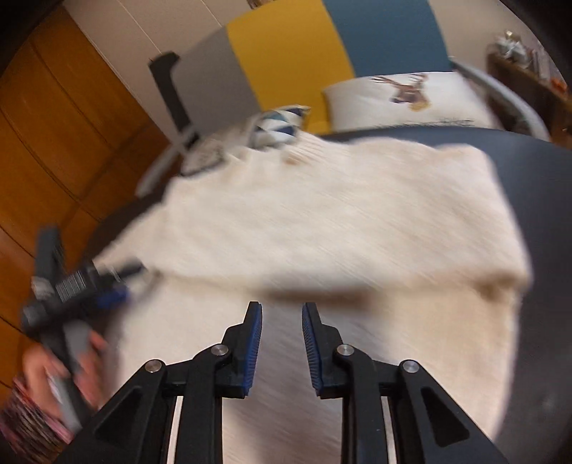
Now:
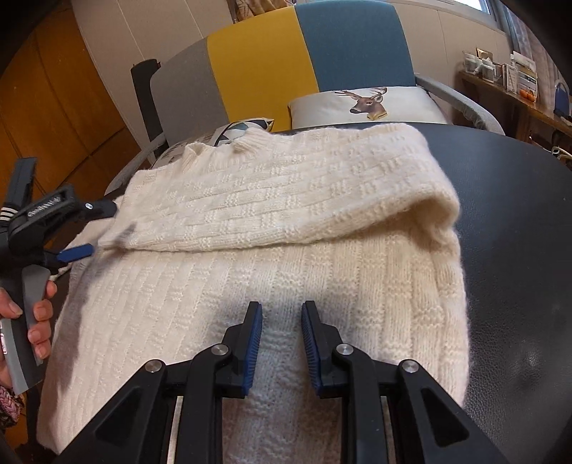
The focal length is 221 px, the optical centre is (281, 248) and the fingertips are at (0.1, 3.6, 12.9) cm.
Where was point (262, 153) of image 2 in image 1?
[319, 167]
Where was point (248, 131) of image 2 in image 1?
[298, 136]
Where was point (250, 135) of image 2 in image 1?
[302, 142]
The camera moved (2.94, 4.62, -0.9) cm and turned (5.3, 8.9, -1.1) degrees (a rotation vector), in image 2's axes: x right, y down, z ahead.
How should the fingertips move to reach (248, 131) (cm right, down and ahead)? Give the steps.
In image 1: (298, 136)
Lens distortion: too large to triangulate
Depth ≈ 27.3 cm
Right of the camera ≈ -4.6 cm
Down from the camera ≈ -16.4 cm
From the fingertips = (right, down, depth) - fingertips = (-4.6, -16.4, 27.3) - (0.1, 3.6, 12.9) = (-4.7, -20.0, 14.4) cm
Between the fingers? no
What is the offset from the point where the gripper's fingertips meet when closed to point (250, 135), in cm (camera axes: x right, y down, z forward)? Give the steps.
In image 1: (302, 142)
Lens distortion: too large to triangulate
Depth ≈ 26.6 cm
Right of the camera ≈ -4.1 cm
Down from the camera ≈ -15.2 cm
From the fingertips = (right, down, depth) - fingertips = (-4.1, -15.2, 26.6) - (0.1, 3.6, 12.9) = (-4.2, -18.8, 13.7) cm
Between the fingers? no
